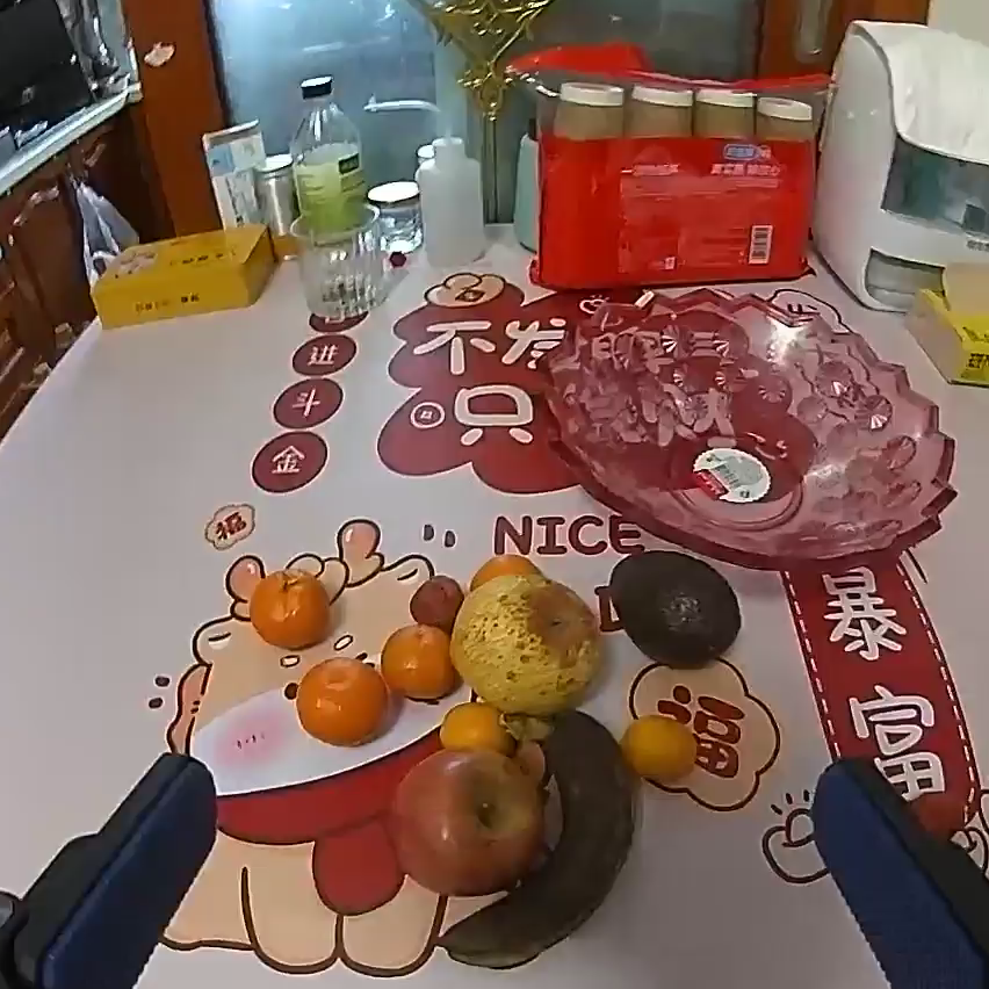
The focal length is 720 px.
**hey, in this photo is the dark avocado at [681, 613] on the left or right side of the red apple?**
Right.

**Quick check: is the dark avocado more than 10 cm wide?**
No.

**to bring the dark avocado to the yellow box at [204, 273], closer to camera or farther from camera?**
Farther.

